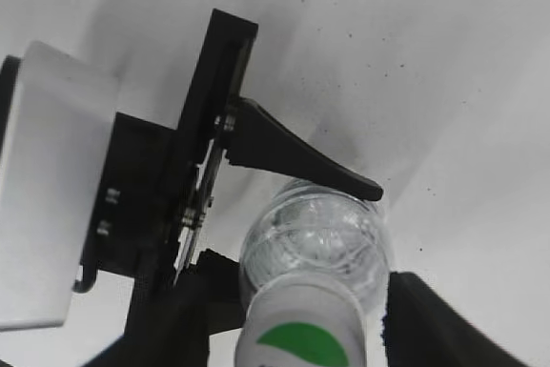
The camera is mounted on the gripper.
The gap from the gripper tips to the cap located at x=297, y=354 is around 0.7 in.
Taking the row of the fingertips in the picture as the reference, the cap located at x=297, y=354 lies below it.
